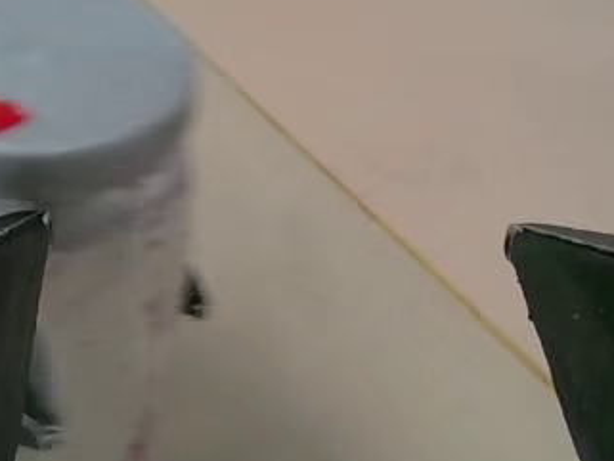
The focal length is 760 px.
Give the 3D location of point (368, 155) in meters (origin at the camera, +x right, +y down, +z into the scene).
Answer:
(0.035, -0.044, 0.443)

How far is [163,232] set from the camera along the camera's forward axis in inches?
5.21

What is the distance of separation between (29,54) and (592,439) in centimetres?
9.8

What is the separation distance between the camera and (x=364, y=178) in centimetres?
42.7

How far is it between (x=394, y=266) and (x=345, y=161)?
81 mm

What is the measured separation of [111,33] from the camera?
0.13 metres

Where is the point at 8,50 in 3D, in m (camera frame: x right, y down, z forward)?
(-0.049, -0.030, 0.119)

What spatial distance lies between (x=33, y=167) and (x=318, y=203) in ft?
0.99

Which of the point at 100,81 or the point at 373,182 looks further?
the point at 373,182

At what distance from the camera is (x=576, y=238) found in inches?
3.61

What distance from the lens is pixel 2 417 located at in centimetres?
8.0

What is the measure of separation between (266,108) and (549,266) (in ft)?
1.24

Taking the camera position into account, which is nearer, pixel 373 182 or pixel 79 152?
pixel 79 152

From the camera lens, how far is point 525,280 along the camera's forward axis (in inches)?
4.08

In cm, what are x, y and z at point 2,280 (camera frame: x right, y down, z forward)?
(-3.3, 0.5, 8.0)

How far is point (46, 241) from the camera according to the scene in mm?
114

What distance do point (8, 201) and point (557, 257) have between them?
78 mm

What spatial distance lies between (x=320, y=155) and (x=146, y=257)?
12.14 inches

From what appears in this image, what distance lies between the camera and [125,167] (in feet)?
0.38

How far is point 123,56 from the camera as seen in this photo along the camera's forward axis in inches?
4.89
